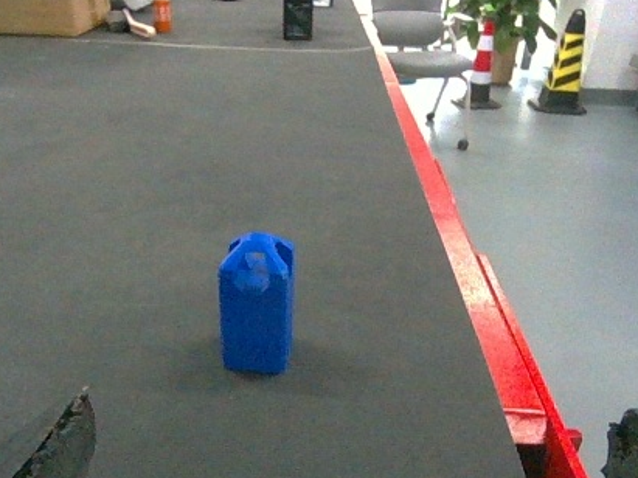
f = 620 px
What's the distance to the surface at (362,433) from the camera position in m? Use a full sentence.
The picture puts the surface at (362,433) at a depth of 0.391 metres.

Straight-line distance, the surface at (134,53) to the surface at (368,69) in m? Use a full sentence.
The real-world distance between the surface at (134,53) and the surface at (368,69) is approximately 0.528 metres.

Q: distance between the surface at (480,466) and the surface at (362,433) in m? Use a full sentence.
In the real scene, the surface at (480,466) and the surface at (362,433) are separated by 0.074 metres, point to point.

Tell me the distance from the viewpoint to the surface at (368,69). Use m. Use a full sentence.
From the look of it, the surface at (368,69) is 1.352 metres from the camera.

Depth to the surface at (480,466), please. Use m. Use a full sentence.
The range from the camera to the surface at (480,466) is 0.373 metres.

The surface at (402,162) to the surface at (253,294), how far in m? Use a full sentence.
The segment joining the surface at (402,162) and the surface at (253,294) has a length of 0.504 metres.

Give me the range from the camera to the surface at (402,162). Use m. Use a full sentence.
Seen from the camera, the surface at (402,162) lies at a depth of 0.862 metres.

